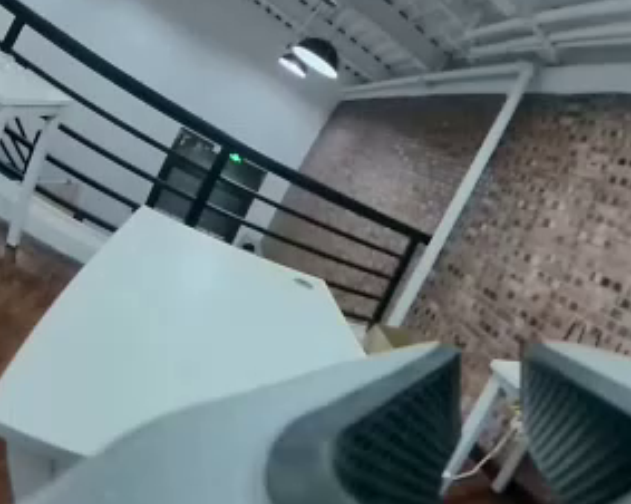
- Which is nearer to the camera, would you say: the table near (172, 315) or the surface at (302, 181)? Answer in a sentence.
- Between the table near (172, 315) and the surface at (302, 181), the one that comes first in depth is the table near (172, 315).
- How far from the camera would you say the surface at (221, 117) is? Report lengths in m. Answer in a sentence.
- The picture puts the surface at (221, 117) at a depth of 5.15 m.
- Estimate how far from the lens the surface at (366, 56) is. Report lengths in m. Answer in a sentence.
- The depth at the surface at (366, 56) is 4.25 m.
- What's the depth of the surface at (237, 72) in this frame? Report lengths in m. Answer in a sentence.
- The range from the camera to the surface at (237, 72) is 4.95 m.
